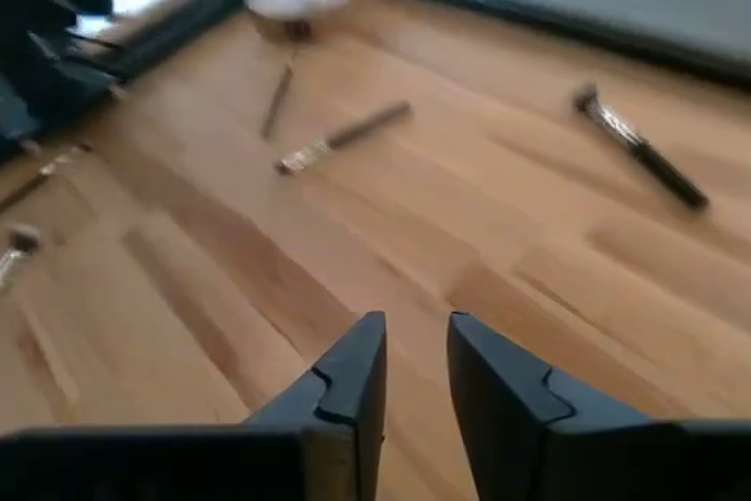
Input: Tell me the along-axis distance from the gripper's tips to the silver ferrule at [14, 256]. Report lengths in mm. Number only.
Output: 266
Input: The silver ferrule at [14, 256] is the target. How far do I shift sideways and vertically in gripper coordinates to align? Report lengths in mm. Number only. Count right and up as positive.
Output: -331, -86
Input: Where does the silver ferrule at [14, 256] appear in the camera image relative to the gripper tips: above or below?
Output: above
